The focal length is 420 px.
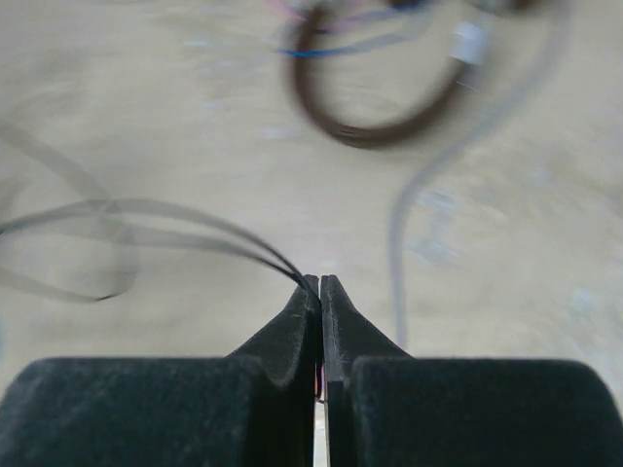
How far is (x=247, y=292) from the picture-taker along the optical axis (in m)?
0.376

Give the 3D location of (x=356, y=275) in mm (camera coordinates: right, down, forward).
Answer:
(37, 35, 346)

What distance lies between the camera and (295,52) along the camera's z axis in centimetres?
35.0

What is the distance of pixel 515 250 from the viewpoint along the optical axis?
12.17 inches

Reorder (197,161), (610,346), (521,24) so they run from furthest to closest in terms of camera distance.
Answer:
(197,161) → (521,24) → (610,346)

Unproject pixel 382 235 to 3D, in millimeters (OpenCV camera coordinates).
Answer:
(58, 2, 343)

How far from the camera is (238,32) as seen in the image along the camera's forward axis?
409 mm

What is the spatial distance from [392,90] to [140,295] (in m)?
0.300

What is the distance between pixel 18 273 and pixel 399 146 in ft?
1.403

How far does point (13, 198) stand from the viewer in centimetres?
48.2

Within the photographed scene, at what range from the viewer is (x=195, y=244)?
39.9 cm

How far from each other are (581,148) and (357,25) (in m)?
0.207

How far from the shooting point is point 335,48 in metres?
0.372

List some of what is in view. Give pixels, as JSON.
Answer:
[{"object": "thin black cable", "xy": [269, 264]}]

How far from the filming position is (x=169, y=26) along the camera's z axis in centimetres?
43.7

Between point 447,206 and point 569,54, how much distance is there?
145mm

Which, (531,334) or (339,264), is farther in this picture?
(339,264)
